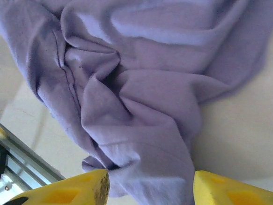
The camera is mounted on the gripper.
1. How far up or down in the gripper frame must the TCP shift to be aligned with the t-shirt at (x=154, y=70)? In centimetres, please. Positive means down.
-3.7
2. How far is the t-shirt at (x=154, y=70) in front of your fingers, counting only the direction they point? In centimetres, please.
7.4
